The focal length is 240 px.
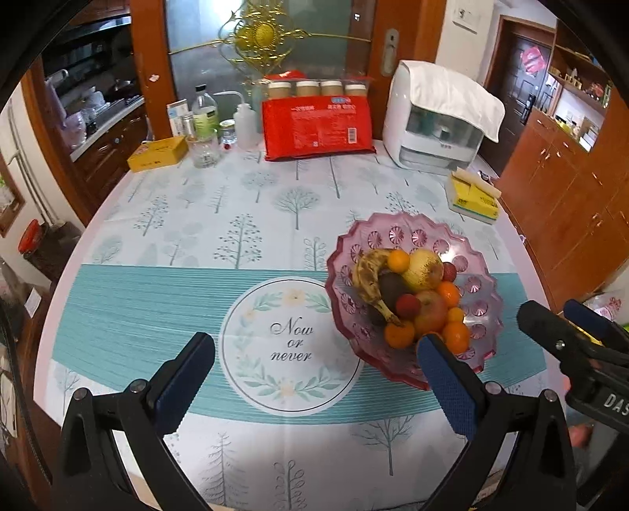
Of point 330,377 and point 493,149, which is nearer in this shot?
point 330,377

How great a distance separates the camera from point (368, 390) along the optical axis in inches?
11.26

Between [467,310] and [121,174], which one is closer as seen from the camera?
[467,310]

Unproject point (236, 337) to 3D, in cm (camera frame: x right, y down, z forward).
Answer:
(-10.8, 9.9, 31.9)

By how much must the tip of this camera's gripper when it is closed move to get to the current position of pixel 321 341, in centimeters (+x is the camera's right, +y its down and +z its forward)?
(1.2, 6.9, 19.4)

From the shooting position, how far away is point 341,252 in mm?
329

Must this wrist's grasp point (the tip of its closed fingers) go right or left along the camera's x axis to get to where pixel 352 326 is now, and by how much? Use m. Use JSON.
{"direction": "right", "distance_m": 0.047}

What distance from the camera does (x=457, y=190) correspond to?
1.566 ft

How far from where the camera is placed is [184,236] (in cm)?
42.0

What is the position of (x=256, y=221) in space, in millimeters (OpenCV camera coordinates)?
(-107, -85, 446)

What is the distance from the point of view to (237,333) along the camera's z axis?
0.323 meters

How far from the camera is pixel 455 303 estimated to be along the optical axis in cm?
31.7

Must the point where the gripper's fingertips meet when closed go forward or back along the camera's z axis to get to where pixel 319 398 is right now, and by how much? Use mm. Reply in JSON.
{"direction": "forward", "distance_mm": 148}

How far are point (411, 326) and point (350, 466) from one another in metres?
0.202

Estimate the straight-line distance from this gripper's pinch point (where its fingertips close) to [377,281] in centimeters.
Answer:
19.5

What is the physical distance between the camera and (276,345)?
317mm

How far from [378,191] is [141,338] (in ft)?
1.815

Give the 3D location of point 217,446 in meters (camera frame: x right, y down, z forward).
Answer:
(-0.123, 0.231, 0.229)

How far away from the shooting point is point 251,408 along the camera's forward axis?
0.868 feet

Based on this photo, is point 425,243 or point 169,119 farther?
point 169,119

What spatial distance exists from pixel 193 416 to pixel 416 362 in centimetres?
30.4

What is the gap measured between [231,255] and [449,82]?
621 millimetres

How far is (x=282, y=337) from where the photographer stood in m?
0.324

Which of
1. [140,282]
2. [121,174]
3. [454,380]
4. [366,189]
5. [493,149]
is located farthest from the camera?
[493,149]

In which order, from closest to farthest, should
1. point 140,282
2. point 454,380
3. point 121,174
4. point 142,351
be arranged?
point 454,380 → point 142,351 → point 140,282 → point 121,174

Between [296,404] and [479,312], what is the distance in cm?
30.1

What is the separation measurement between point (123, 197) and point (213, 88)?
16.94 inches
